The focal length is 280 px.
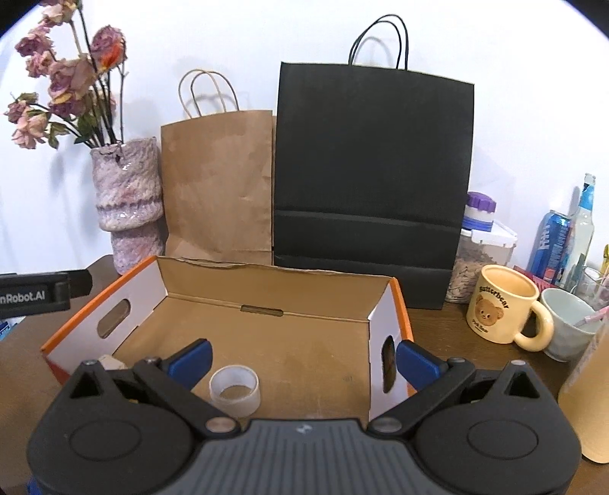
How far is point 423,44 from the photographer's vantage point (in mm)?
317

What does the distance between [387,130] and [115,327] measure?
0.415 m

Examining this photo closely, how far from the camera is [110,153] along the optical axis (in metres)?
0.332

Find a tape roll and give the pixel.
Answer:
(235, 392)

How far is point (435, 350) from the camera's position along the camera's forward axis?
1.035 feet

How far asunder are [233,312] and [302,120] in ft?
0.878

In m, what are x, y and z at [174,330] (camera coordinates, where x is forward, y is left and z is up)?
(0.334, 0.170, -0.072)

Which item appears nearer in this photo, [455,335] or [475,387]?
[475,387]

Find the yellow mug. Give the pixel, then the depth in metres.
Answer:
(502,305), 0.297 metres

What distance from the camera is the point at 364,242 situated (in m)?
0.370

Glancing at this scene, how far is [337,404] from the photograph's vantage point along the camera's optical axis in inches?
9.83

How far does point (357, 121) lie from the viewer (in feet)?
1.004

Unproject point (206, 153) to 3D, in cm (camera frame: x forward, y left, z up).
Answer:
(39.3, 15.5, 18.9)

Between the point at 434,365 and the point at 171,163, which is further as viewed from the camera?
the point at 171,163

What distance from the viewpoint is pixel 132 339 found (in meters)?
0.308

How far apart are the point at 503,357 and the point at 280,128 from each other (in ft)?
1.355

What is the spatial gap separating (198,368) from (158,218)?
42.4 cm

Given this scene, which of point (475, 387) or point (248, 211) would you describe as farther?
point (248, 211)

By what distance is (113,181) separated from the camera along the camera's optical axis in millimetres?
359
